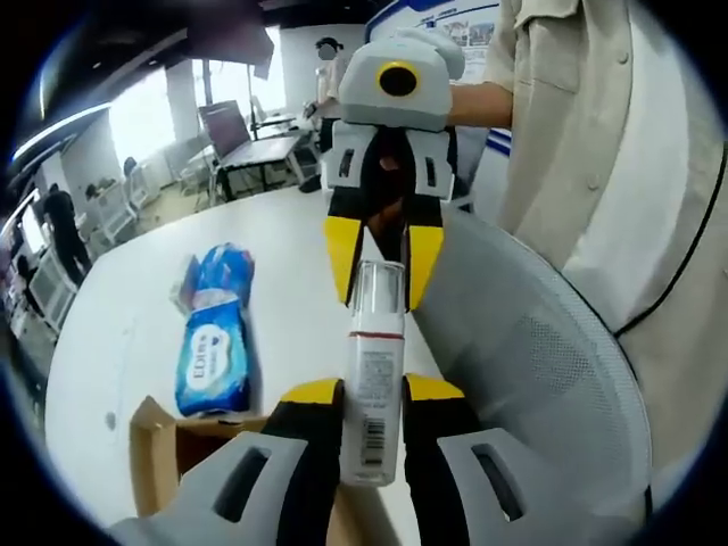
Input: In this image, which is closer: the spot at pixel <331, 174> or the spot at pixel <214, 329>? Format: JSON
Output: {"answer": "spot at pixel <331, 174>"}
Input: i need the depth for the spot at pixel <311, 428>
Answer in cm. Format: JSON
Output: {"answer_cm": 6.5}
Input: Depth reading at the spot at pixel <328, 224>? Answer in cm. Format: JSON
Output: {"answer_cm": 13.3}
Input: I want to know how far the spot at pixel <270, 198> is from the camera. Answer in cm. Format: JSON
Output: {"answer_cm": 67.6}
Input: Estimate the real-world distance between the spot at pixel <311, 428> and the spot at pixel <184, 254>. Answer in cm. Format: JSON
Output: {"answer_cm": 64.1}
